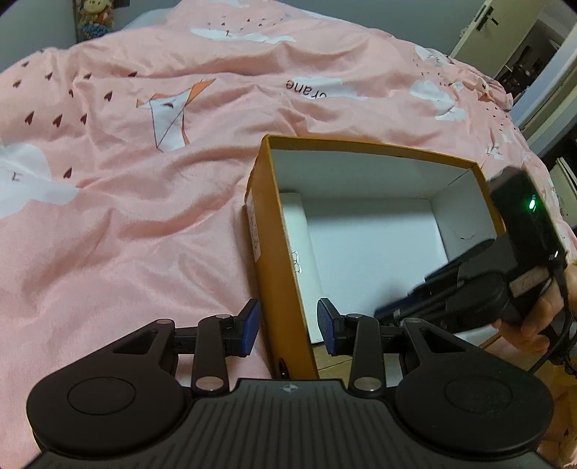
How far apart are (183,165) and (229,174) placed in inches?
2.05

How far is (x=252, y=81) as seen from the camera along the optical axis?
0.351 metres

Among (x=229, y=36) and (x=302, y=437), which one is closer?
(x=302, y=437)

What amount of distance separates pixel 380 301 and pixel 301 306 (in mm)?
175

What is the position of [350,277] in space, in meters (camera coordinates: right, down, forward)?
(0.067, 0.039, 0.296)

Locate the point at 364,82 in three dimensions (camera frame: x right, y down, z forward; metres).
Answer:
(0.141, -0.303, 0.434)

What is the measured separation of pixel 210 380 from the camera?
6.2cm

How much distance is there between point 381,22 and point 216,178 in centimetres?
179.3

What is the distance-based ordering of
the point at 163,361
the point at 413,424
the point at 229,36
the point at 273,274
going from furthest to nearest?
1. the point at 229,36
2. the point at 273,274
3. the point at 163,361
4. the point at 413,424

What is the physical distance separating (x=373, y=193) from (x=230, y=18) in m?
0.595

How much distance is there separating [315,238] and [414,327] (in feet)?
0.702

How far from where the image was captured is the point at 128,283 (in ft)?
0.616

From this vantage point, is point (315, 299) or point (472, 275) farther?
point (315, 299)

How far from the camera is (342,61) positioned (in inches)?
16.79

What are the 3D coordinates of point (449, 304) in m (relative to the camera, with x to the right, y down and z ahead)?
(0.105, 0.041, 0.153)

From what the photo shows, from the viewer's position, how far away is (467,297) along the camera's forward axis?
0.146 m

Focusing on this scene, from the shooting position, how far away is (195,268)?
0.214 meters

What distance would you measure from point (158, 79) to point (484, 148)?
73.9cm

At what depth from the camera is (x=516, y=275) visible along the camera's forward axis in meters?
0.130

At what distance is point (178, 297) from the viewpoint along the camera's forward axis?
195mm

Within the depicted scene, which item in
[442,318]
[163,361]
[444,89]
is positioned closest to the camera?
[163,361]

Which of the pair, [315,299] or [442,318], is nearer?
[442,318]

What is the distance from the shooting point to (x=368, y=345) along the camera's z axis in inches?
3.27
